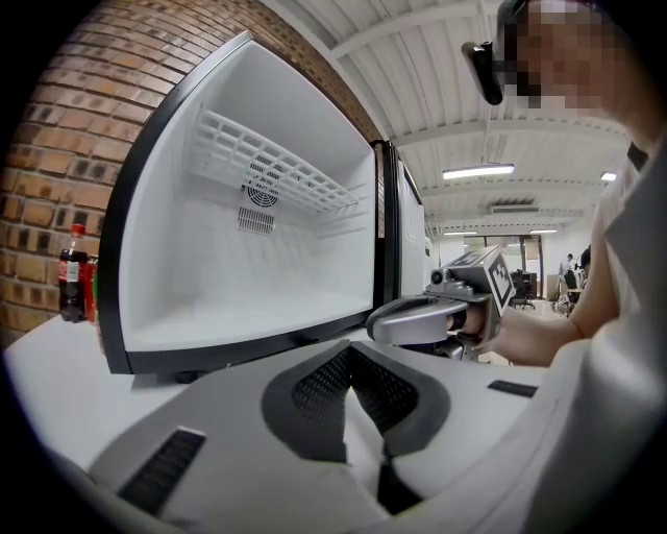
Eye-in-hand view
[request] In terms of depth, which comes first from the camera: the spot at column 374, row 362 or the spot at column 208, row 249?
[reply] The spot at column 374, row 362
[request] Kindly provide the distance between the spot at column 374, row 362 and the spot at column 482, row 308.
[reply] 15.0 centimeters
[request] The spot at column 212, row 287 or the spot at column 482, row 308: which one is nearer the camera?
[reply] The spot at column 482, row 308
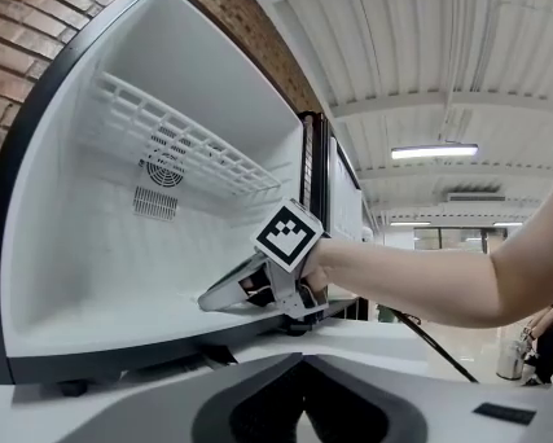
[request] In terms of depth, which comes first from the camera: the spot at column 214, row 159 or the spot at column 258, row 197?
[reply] The spot at column 214, row 159
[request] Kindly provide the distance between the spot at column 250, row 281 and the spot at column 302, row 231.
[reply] 10.3 centimeters
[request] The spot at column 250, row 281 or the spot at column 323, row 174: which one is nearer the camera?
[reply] The spot at column 250, row 281
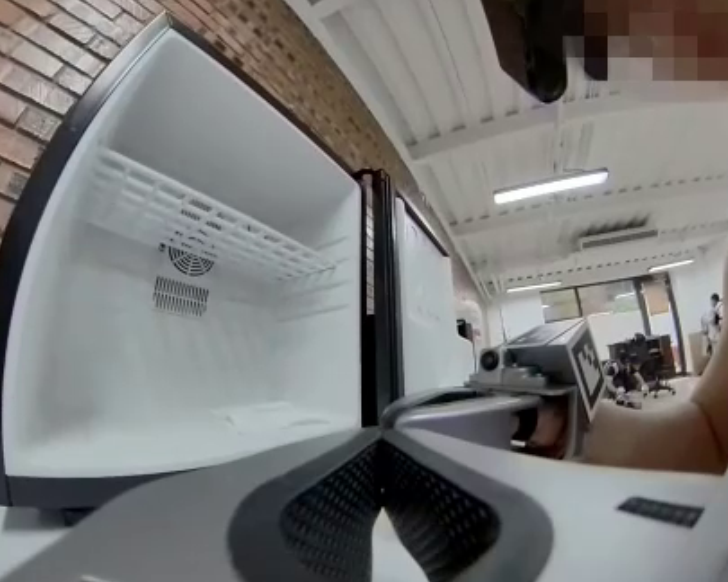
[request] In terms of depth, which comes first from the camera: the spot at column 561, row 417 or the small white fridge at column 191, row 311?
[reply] The spot at column 561, row 417
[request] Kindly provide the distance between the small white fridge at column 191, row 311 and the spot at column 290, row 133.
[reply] 30.6 centimeters
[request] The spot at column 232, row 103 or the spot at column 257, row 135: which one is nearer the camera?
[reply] The spot at column 232, row 103
